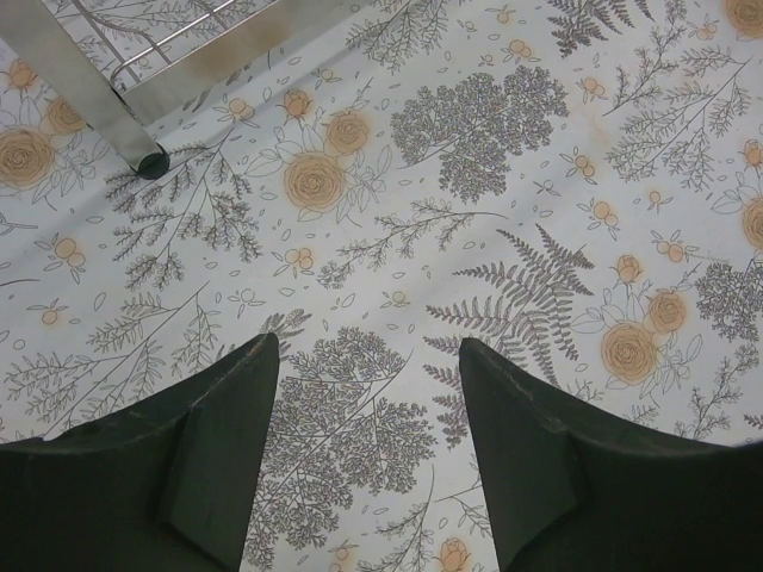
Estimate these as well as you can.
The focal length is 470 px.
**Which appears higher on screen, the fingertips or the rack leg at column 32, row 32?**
the rack leg at column 32, row 32

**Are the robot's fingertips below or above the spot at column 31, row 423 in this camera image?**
above

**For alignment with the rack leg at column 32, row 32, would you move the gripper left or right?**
left

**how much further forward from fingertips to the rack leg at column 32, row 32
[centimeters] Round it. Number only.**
10

